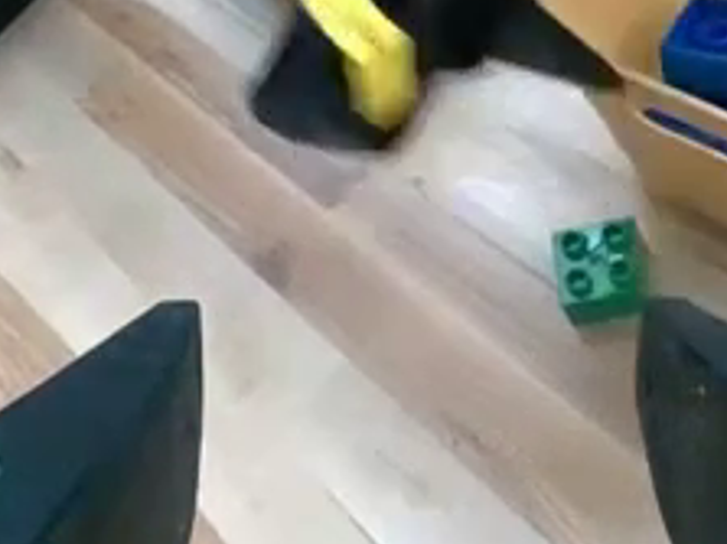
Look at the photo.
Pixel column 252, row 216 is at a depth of 51 centimetres.
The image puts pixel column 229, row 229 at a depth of 51 centimetres.
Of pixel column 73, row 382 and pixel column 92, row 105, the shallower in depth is pixel column 73, row 382.
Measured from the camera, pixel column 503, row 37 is 28 centimetres away.
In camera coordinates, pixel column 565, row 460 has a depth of 40 centimetres.
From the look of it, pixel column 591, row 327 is 42 centimetres from the camera.
